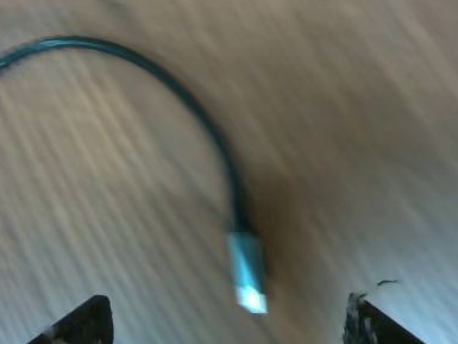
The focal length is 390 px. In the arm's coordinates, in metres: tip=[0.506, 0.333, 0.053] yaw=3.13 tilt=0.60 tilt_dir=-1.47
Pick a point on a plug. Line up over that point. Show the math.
Plug: pixel (245, 249)
Spot straight below the gripper: (239, 289)
Offset right in the image ≈ 0.003 m
Offset up in the image ≈ 0.015 m
Image right, in the arm's axes = (cos(yaw), sin(yaw)) = (cos(3.13), sin(3.13)) = (-1.000, 0.012)
Image up, in the arm's axes = (-sin(yaw), cos(yaw)) = (-0.012, -1.000)
Move = offset right · image right + offset up · image up = 0.003 · (-1.000, 0.012) + 0.015 · (-0.012, -1.000) = (-0.003, -0.015) m
New position = tip + move = (0.506, 0.333) + (-0.003, -0.015) = (0.503, 0.318) m
Distance to move = √((-0.003)² + (-0.015)²) = 0.015 m
Lined up before the move (within 0.02 m)? 0.015 < 0.02, so yes
